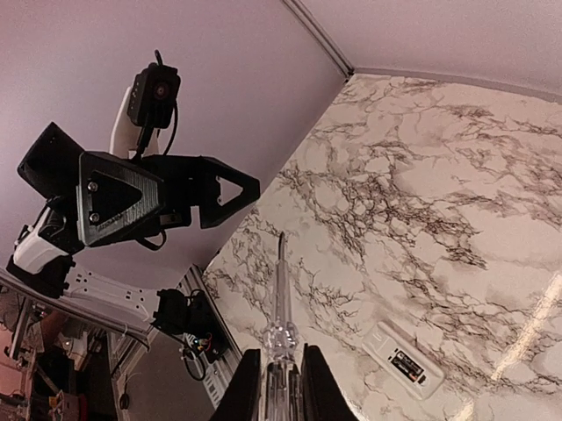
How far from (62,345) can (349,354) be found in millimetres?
1344

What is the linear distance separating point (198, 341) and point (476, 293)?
541 millimetres

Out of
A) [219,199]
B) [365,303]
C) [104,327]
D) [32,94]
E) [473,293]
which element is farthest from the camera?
[104,327]

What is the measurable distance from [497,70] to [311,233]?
0.501 m

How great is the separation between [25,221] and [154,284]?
405mm

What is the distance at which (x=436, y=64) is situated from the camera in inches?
21.63

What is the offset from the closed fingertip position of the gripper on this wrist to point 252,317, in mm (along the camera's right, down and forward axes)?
(-46, 170, 495)

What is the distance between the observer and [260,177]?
33.13 inches

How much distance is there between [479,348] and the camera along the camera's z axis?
11.47 inches

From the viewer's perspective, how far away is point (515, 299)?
287mm

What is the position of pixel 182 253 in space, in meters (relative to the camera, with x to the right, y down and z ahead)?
(-0.260, 0.127, 0.826)

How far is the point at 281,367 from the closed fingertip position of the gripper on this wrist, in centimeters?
1.0

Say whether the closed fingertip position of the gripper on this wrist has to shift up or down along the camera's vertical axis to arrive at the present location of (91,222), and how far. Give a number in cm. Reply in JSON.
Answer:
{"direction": "up", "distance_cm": 4.2}

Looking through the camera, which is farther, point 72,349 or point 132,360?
point 72,349

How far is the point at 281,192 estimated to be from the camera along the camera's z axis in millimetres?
731

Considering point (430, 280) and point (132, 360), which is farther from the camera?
point (132, 360)

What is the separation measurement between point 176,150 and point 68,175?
18.87 inches

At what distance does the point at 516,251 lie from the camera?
0.312 meters

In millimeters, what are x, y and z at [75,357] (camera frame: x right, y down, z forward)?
(-931, 699, 1088)

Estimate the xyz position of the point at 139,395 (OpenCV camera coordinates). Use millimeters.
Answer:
(-395, 548, 711)

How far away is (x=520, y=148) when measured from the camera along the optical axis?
0.363 meters

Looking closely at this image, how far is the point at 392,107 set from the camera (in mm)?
607

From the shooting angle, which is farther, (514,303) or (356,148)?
(356,148)

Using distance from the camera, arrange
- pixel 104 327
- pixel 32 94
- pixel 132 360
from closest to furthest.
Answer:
1. pixel 32 94
2. pixel 104 327
3. pixel 132 360

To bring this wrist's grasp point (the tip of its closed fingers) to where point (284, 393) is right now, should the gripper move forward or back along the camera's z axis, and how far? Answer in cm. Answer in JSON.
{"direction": "back", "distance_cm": 1.7}

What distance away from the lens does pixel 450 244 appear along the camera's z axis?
39.1 centimetres

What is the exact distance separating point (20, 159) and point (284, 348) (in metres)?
0.745
